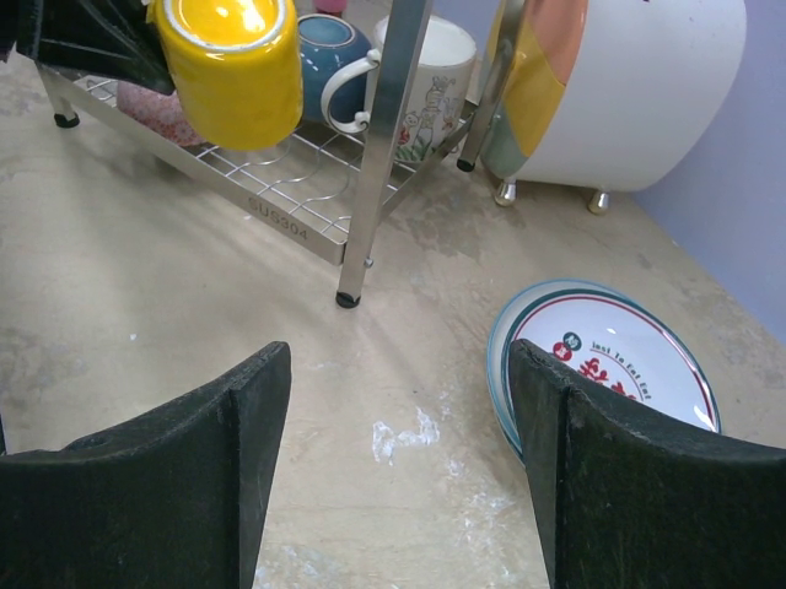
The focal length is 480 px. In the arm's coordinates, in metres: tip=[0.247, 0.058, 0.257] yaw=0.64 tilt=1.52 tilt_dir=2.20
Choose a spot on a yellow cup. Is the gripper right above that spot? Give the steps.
Yellow cup: at (230, 49)
Where the gripper would land: (341, 522)
Gap right in the picture ≈ -0.094 m
Gap up in the picture ≈ 0.205 m
Picture right, in the arm's axes = (cos(yaw), sin(yaw)) = (cos(0.64), sin(0.64)) = (0.802, 0.597)
Picture up, in the arm's axes = (-sin(yaw), cos(yaw)) = (-0.597, 0.802)
Move = gap right × picture right + gap up × picture up = -0.094 × (0.802, 0.597) + 0.205 × (-0.597, 0.802) = (-0.198, 0.108) m
Goal = tip + move = (0.247, 0.058) + (-0.198, 0.108) = (0.049, 0.166) m
Length of the move = √((-0.198)² + 0.108²) = 0.226 m
Lined up (within 0.02 m)? 0.226 ≥ 0.02, so no
